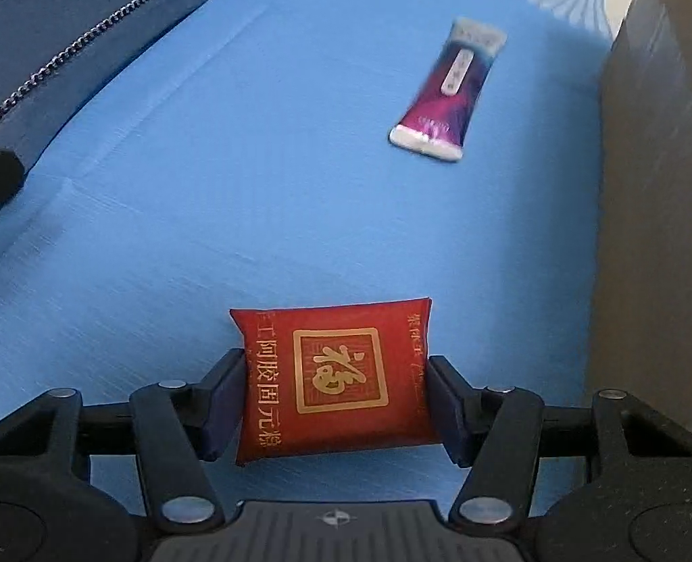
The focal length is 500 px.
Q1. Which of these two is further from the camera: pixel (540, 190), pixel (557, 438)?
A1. pixel (540, 190)

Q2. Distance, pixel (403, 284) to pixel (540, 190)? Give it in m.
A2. 0.101 meters

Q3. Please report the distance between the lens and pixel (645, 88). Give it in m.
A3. 0.210 meters

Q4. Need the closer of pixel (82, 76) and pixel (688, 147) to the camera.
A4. pixel (688, 147)

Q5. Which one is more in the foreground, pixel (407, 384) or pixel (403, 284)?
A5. pixel (407, 384)

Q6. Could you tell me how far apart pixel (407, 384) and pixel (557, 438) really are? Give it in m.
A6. 0.056 meters

